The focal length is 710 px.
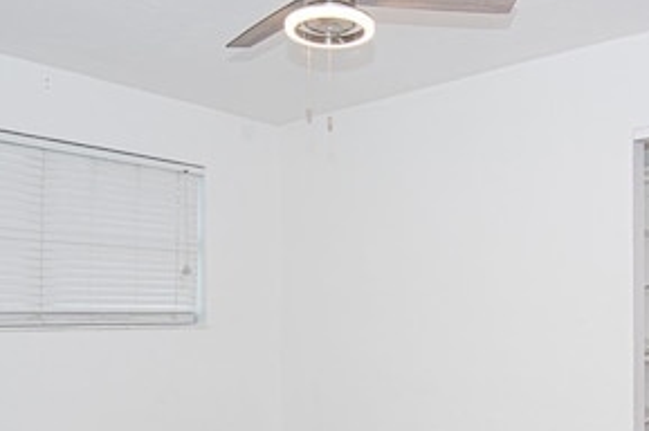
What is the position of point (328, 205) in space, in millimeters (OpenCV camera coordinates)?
(42, -51, 4612)

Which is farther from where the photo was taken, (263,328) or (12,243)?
(263,328)

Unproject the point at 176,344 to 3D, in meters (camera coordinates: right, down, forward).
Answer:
(-0.86, 0.77, 4.28)

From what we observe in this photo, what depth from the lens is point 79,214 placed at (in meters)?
4.04

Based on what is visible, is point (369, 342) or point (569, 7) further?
point (369, 342)

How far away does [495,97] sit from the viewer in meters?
3.79

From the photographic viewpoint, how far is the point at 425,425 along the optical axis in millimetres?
3893

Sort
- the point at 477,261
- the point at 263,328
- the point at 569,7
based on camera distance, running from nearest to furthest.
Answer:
the point at 569,7 → the point at 477,261 → the point at 263,328

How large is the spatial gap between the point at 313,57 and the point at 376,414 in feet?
6.70

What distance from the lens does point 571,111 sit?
3.45 meters

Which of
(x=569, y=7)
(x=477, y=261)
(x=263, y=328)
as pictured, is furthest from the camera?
(x=263, y=328)

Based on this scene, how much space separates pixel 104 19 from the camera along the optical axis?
3.29 m

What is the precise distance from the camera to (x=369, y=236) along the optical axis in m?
4.35

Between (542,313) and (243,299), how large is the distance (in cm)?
202

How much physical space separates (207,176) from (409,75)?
1.45 meters

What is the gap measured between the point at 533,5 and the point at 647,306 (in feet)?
6.30

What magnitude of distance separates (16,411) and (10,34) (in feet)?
5.82

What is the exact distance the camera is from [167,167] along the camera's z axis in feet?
14.5

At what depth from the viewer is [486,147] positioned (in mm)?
3801

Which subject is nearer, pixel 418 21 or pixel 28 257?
pixel 418 21

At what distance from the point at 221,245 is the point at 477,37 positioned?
210cm

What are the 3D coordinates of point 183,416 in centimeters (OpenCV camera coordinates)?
(-83, 120, 426)

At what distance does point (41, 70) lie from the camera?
12.9 feet
